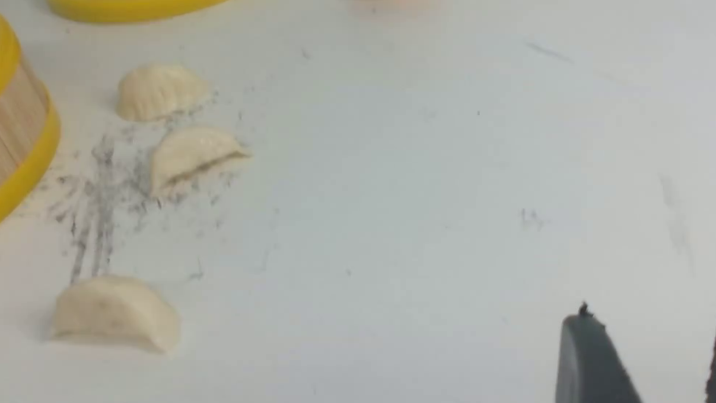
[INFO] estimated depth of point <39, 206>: 370 millimetres
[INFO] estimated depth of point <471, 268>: 295 millimetres
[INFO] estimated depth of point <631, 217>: 303 millimetres
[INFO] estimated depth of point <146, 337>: 289 millimetres
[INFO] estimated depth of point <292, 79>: 428 millimetres
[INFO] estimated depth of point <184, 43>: 482 millimetres
